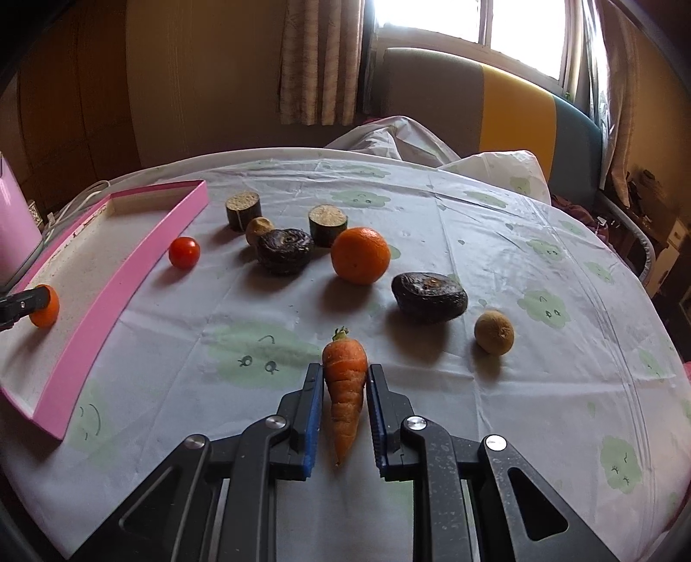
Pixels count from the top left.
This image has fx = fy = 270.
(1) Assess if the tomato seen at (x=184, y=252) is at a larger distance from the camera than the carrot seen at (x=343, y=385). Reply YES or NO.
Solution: YES
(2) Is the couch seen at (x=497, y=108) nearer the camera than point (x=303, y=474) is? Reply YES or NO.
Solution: NO
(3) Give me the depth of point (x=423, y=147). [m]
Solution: 0.626 metres
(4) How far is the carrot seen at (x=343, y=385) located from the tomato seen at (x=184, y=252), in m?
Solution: 0.166 metres
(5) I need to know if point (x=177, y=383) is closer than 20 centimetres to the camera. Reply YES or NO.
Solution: YES
